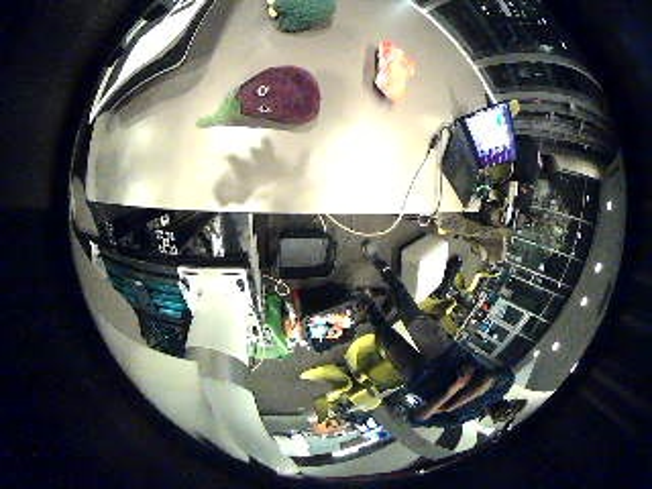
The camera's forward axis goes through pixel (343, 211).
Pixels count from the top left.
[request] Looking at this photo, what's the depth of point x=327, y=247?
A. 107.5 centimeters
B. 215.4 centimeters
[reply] A
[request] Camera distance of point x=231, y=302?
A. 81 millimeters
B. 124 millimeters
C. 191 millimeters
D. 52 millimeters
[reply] C
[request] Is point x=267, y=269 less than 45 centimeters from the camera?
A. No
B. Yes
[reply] A
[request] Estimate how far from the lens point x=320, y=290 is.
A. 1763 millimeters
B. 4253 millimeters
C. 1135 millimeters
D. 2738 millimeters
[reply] C
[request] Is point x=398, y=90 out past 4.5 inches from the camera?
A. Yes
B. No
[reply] A
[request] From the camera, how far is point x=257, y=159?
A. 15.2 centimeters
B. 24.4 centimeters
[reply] B
